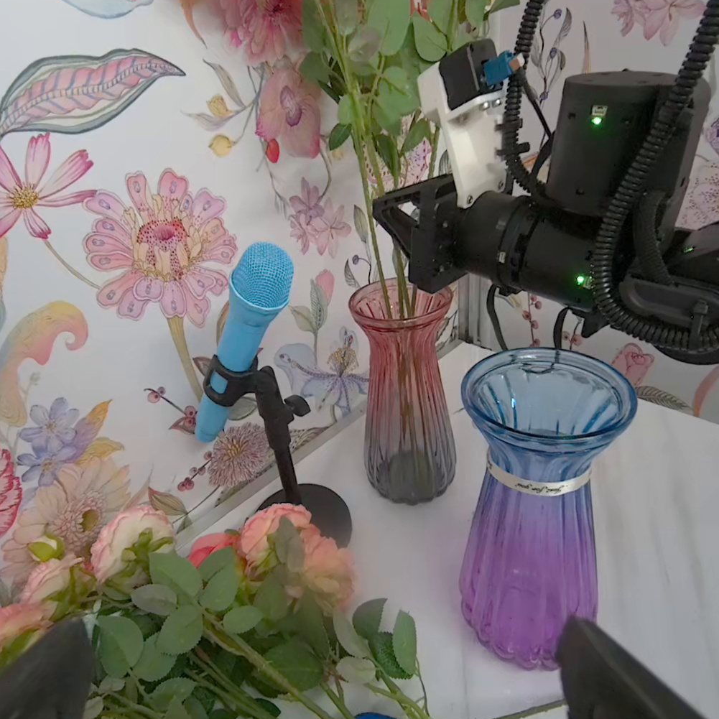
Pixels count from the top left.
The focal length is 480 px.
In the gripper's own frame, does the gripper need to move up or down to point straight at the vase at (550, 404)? Down
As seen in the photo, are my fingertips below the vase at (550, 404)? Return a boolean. True
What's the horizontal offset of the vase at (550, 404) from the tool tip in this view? 0.155 meters to the right
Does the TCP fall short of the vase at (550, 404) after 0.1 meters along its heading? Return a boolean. True
